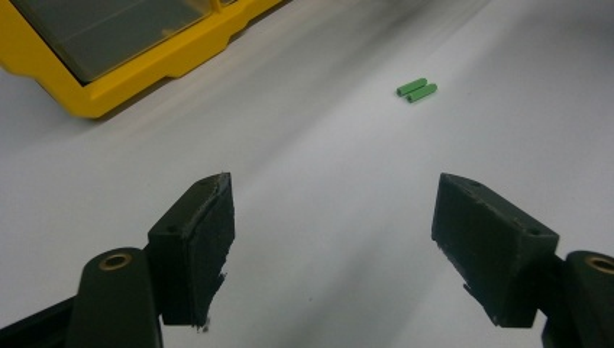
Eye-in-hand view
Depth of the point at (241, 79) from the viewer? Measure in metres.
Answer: Its depth is about 0.256 metres.
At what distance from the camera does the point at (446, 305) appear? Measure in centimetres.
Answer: 16.2 centimetres, roughly.
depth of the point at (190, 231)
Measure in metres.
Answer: I'd say 0.069 metres.
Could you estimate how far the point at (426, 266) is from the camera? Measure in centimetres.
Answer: Its depth is about 17.3 centimetres.
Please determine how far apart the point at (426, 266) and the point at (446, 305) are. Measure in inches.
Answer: That's roughly 0.8 inches.
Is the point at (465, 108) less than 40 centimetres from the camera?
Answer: yes
